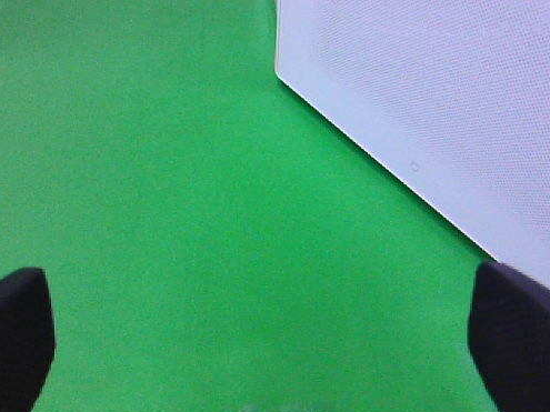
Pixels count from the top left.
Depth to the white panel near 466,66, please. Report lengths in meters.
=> It's roughly 0.349 meters from the lens.
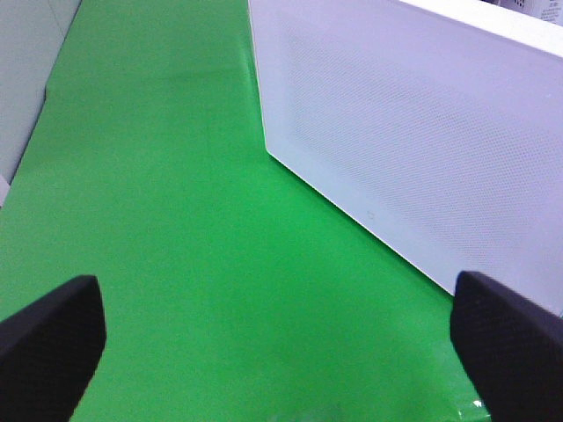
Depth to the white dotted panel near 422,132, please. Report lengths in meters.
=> It's roughly 0.332 meters from the lens.
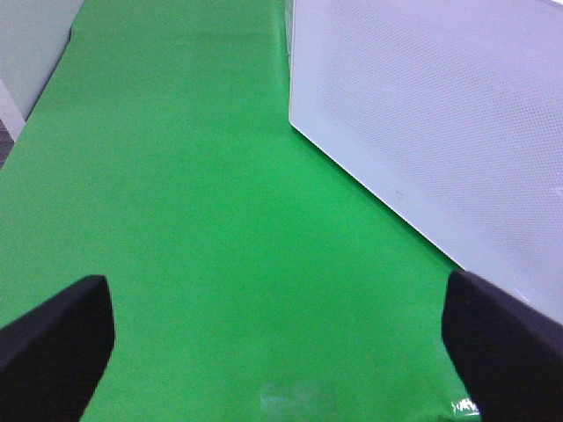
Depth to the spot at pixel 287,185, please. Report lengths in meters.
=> It's roughly 0.496 meters from the lens.
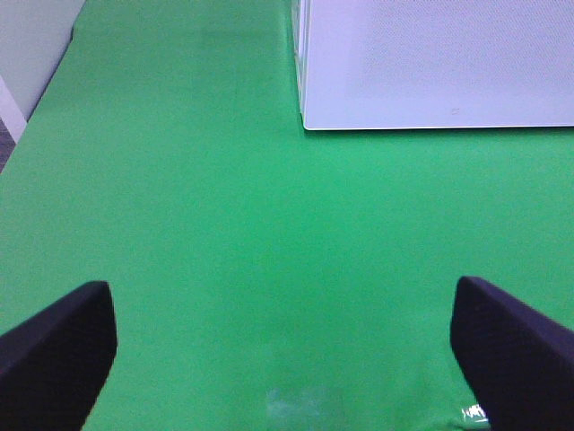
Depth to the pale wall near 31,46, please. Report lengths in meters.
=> It's roughly 0.641 meters from the lens.
